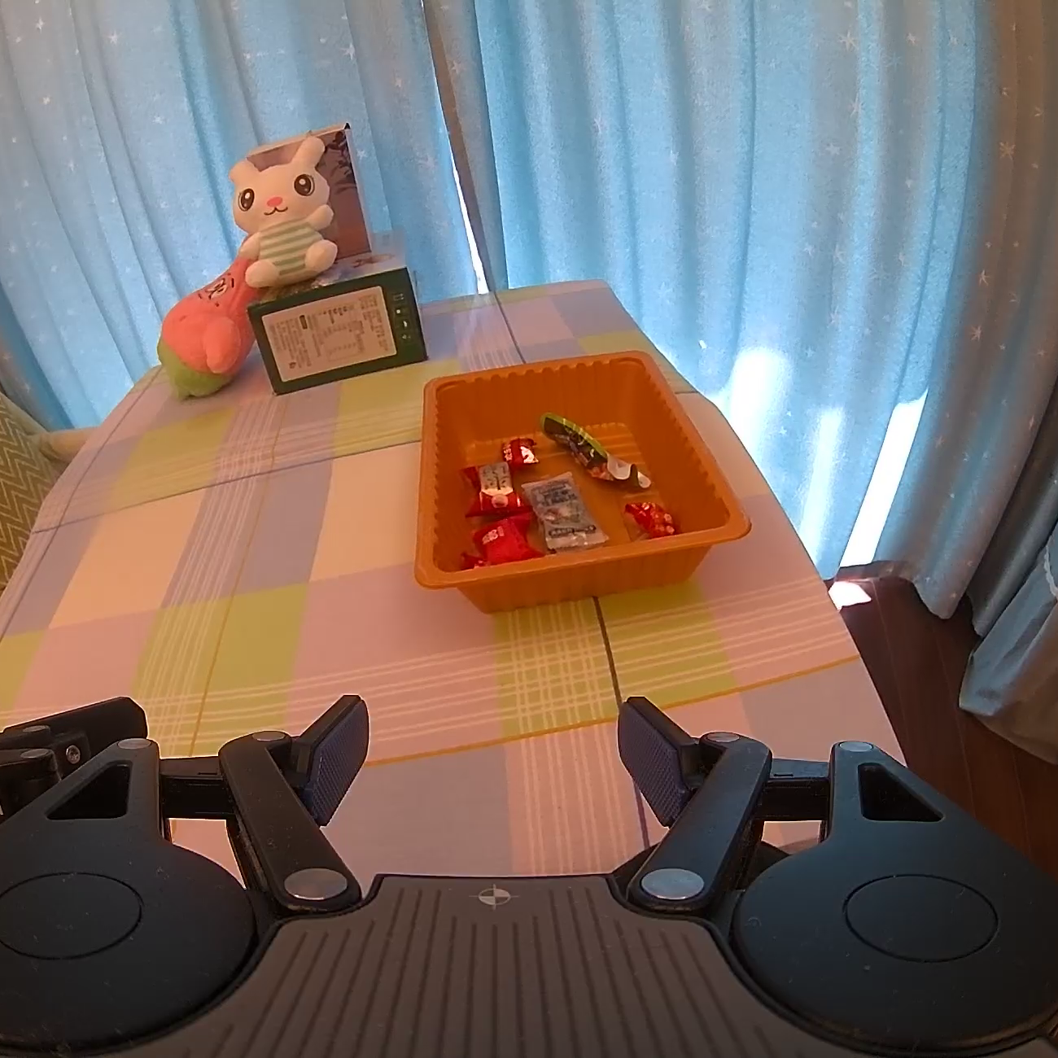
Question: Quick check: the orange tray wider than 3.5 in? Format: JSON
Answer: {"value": true}

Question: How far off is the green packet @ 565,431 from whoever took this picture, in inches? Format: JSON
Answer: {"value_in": 20.9}

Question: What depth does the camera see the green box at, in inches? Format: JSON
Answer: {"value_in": 27.2}

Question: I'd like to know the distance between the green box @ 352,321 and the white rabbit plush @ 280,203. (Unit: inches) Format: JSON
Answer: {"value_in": 7.0}

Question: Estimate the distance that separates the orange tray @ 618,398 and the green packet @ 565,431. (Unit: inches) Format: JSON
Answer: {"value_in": 3.3}

